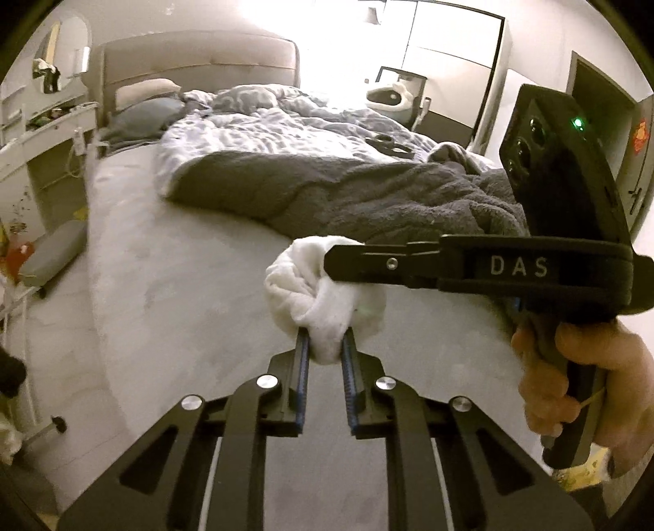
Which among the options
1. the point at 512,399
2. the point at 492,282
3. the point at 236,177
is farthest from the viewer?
the point at 236,177

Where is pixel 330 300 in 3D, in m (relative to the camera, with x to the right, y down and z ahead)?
(0.003, 0.013, 0.115)

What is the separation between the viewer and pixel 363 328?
124mm

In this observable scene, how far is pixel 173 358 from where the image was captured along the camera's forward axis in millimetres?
197

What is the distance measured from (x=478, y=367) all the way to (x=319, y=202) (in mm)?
297

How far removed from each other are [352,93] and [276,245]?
208.4cm

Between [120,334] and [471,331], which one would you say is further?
[471,331]

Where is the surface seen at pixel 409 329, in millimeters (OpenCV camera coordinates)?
(95, 65, 265)

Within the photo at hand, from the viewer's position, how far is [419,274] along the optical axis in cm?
9.0

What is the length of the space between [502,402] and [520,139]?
261 millimetres

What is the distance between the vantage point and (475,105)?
135.3 centimetres

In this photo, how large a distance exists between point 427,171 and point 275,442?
48.8cm

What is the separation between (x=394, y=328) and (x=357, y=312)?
161 millimetres

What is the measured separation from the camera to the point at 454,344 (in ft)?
0.838

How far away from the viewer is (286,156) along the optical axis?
34.3 centimetres

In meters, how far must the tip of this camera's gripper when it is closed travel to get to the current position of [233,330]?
0.138

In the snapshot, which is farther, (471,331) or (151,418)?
(471,331)

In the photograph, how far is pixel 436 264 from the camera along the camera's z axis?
79mm

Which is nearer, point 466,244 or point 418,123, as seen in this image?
point 466,244

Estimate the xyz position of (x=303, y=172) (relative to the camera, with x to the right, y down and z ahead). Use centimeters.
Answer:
(-3.0, -14.0, 33.7)

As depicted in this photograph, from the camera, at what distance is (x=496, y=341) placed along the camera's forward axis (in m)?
0.261

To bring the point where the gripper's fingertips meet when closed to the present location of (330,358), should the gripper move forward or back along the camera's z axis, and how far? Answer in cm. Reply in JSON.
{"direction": "back", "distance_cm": 2.0}

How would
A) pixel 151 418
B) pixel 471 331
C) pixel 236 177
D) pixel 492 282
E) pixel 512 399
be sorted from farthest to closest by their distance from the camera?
pixel 236 177 → pixel 471 331 → pixel 512 399 → pixel 151 418 → pixel 492 282

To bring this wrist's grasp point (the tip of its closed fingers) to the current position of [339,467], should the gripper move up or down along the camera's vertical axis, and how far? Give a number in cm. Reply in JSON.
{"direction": "down", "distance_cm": 11.8}

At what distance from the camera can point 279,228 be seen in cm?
35.3

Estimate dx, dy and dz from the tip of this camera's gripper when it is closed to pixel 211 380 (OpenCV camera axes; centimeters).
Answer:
(-10.0, 6.2, 6.0)

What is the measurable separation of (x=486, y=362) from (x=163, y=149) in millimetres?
797
